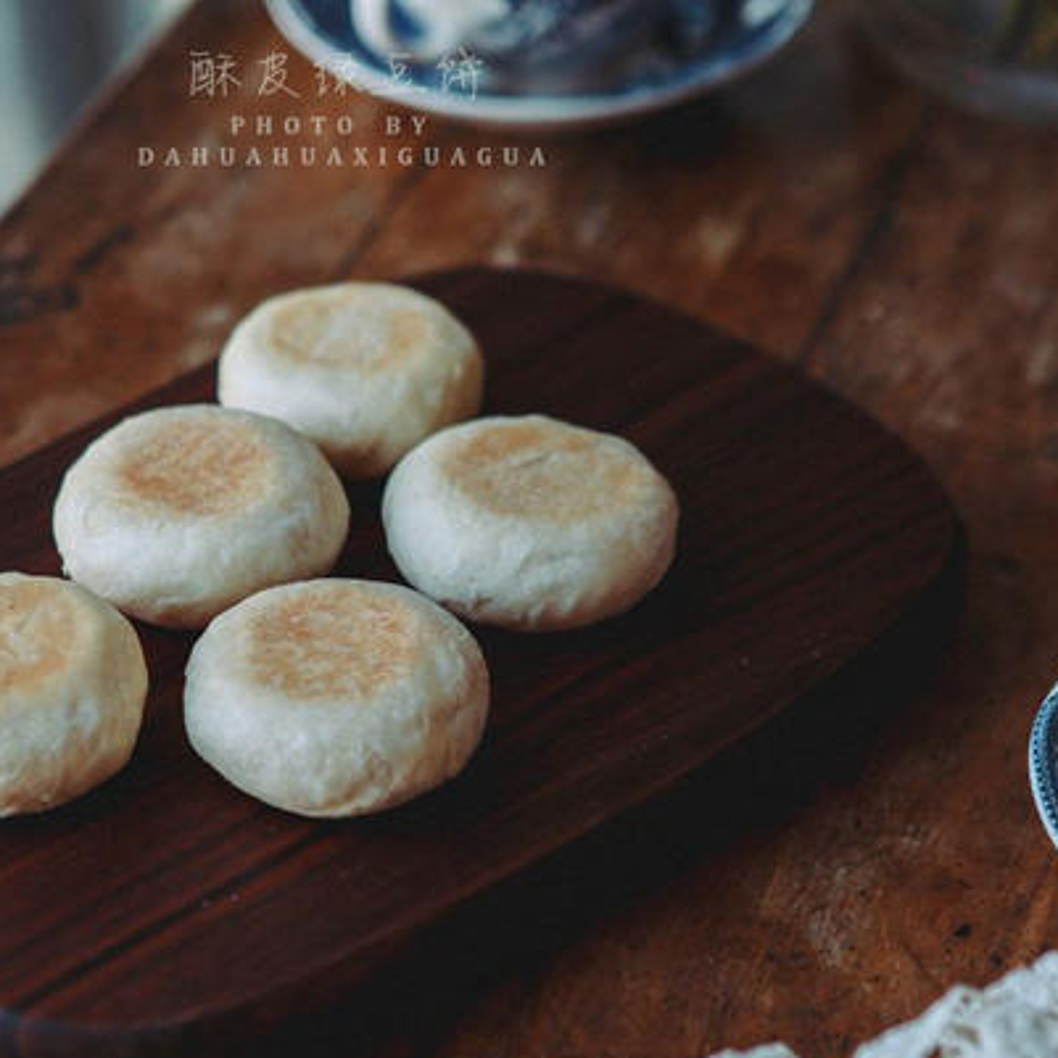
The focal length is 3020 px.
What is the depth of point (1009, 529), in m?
0.672
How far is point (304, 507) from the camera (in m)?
0.602
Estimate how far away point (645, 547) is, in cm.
60.0
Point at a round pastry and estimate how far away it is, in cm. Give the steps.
Position in the image: (531, 523)
Opposite edges: (383, 510), (676, 534)
Apparent size = √((676 - 383)² + (534 - 510)²) = 294 px
Actual size ≈ 5.9 cm
Depth = focal length × actual size / apparent size = 3020 × 5.9 / 294 = 60.6 cm
